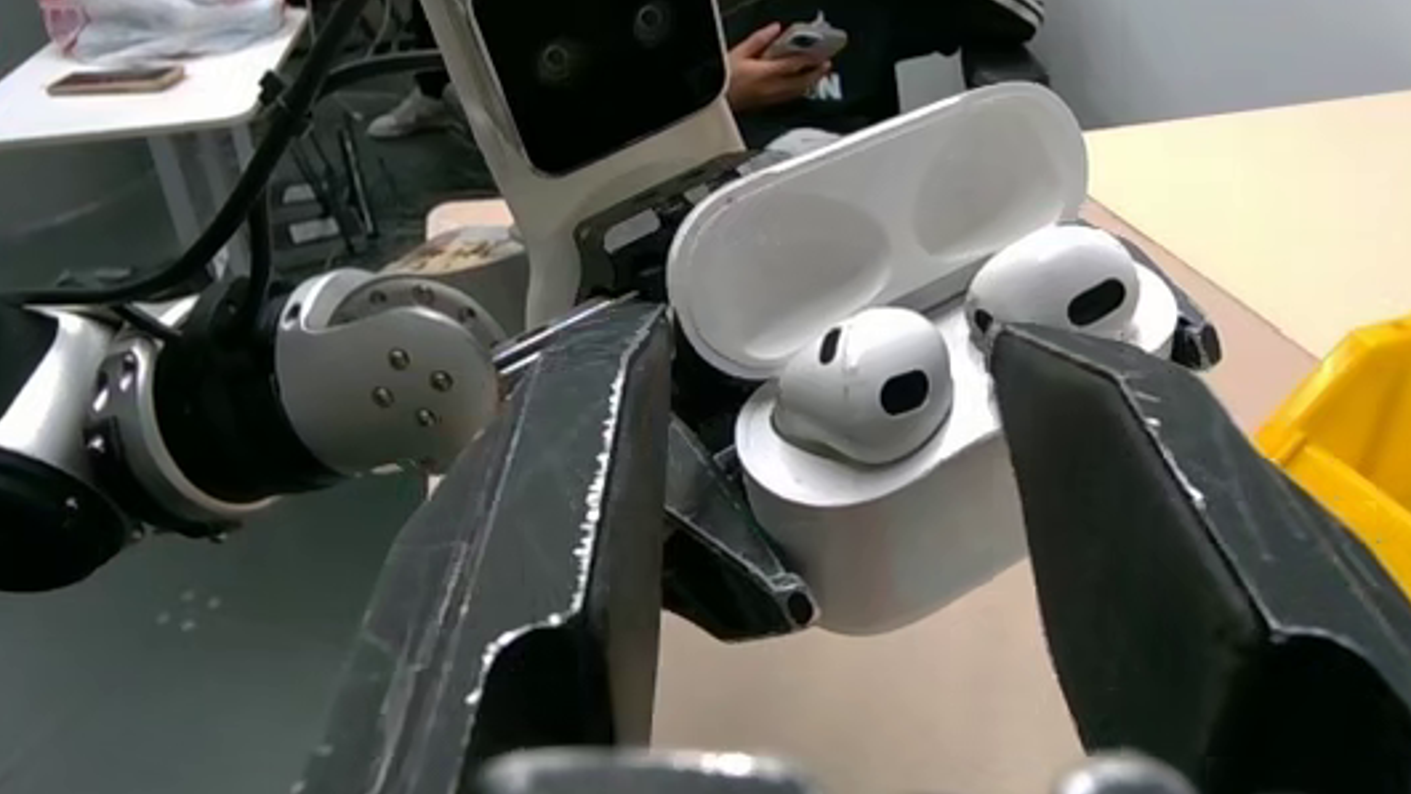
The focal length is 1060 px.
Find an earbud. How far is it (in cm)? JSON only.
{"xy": [866, 395], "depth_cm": 11.4}
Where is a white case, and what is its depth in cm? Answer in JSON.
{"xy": [882, 219], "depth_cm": 12.4}
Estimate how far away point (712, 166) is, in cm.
19.7
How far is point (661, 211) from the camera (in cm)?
18.4
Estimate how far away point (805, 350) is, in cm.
12.0
